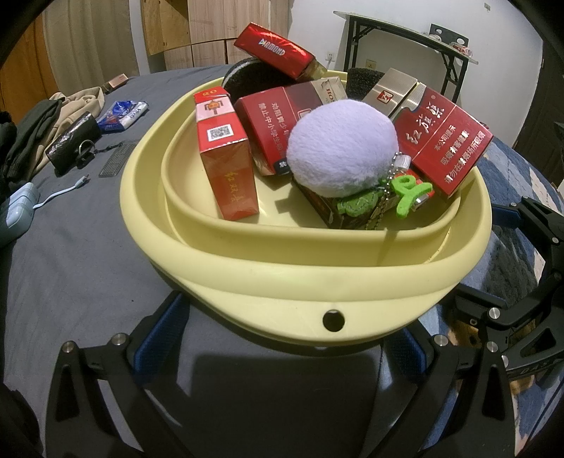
In camera coordinates, the surface at (413, 185) has a depth of eight centimetres.
The estimated depth of the surface at (159, 128) from the camera is twelve centimetres.
In the real scene, the surface at (110, 172) and the surface at (205, 403) are separated by twenty centimetres, point to point.
The segment joining the surface at (413, 185) and the surface at (200, 261) has a length of nine centimetres.
The surface at (159, 128) and the surface at (288, 196) sit about ten centimetres from each other.
The estimated depth of the surface at (205, 403) from the camera is seven centimetres.
The range offset of the surface at (145, 83) beyond the surface at (288, 196) is sixteen centimetres.
In this image, the depth of the surface at (200, 261) is roughly seven centimetres.
